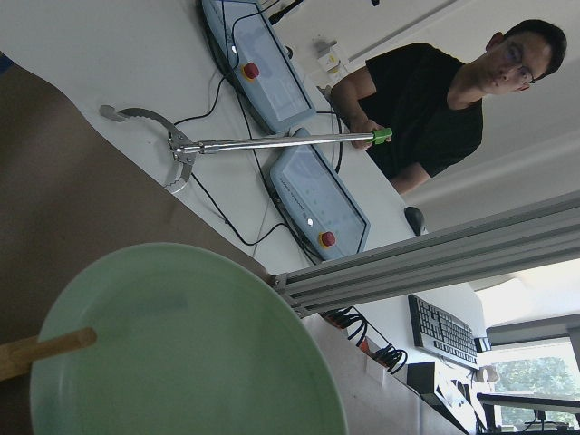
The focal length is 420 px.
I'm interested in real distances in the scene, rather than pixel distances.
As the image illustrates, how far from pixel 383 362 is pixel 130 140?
2.109 ft

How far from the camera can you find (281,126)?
0.83m

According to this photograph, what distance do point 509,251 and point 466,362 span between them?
103.6 cm

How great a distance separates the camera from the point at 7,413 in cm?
27.5

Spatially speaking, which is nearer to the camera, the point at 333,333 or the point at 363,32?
the point at 333,333

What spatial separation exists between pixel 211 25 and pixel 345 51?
161.7 centimetres

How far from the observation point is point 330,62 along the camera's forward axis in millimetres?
2280

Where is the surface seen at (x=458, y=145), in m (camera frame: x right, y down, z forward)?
(0.572, -0.252, 1.432)

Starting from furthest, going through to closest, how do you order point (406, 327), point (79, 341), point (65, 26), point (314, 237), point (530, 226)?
point (406, 327) → point (314, 237) → point (65, 26) → point (530, 226) → point (79, 341)

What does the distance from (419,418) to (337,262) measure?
44.1cm

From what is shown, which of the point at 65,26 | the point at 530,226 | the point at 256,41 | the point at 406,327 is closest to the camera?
the point at 530,226

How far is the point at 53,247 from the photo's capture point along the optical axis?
34.8cm

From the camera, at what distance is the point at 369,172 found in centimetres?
118.8

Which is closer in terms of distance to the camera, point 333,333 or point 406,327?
point 333,333

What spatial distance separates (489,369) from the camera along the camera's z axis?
142.2 cm

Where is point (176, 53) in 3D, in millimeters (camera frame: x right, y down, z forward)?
(-187, -272, 692)

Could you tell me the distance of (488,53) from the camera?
4.234ft

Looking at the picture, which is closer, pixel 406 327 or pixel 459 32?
pixel 406 327

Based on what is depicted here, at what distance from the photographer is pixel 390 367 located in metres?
0.87

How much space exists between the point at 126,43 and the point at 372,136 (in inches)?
25.21

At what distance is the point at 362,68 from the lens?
142.5cm

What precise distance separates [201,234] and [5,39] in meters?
0.31

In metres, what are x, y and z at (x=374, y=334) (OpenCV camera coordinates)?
(0.186, 0.253, 0.922)
